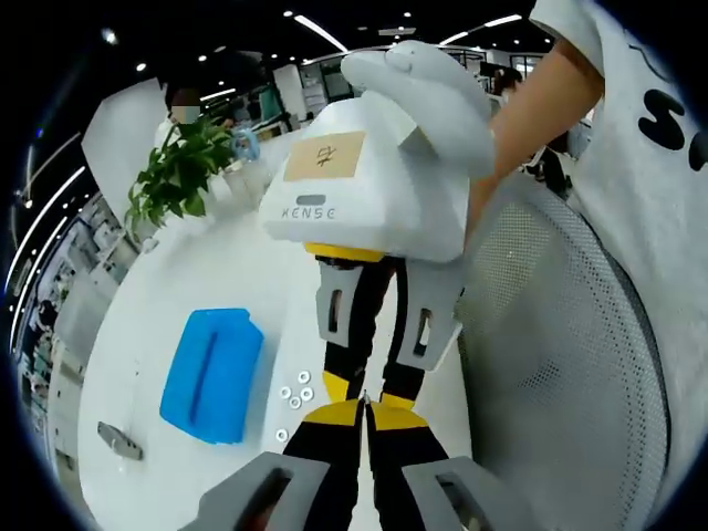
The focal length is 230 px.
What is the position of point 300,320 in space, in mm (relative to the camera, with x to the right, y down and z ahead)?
(-88, 47, 301)

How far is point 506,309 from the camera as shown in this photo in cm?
21.5

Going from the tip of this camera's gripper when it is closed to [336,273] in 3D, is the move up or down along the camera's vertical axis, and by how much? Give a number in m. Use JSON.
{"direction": "up", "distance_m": 0.065}

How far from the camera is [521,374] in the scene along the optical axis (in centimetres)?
18.1

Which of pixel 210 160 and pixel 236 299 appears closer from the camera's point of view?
pixel 236 299

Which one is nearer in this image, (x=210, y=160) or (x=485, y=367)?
(x=485, y=367)

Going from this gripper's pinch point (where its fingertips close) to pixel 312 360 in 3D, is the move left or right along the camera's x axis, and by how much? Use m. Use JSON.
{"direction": "left", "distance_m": 0.067}

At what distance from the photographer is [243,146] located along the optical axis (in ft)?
1.74

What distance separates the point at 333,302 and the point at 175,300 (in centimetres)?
47.5

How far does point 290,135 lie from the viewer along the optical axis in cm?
115.7

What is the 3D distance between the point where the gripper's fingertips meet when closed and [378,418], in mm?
27

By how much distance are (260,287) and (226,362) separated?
136 millimetres

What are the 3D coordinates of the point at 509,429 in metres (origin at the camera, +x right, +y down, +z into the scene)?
(0.147, 0.148, 0.172)

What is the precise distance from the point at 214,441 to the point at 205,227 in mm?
628

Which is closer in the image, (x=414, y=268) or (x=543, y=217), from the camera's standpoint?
(x=414, y=268)

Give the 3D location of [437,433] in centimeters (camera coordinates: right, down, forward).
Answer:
(6.9, 14.3, 18.6)

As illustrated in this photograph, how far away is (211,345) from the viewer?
29.3 centimetres

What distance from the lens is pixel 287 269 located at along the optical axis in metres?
0.37

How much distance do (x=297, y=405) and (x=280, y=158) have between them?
937 millimetres

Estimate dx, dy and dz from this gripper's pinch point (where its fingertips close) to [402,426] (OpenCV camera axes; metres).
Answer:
(0.011, -0.001, -0.034)

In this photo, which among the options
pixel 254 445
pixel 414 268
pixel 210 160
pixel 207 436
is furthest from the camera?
pixel 210 160

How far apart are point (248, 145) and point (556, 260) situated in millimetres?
749

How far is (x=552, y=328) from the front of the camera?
160mm

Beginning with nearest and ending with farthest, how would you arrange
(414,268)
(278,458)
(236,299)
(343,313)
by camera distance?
(278,458) → (414,268) → (343,313) → (236,299)

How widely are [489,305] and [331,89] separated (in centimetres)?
509.9

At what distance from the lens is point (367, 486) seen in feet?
0.53

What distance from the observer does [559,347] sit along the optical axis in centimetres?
14.9
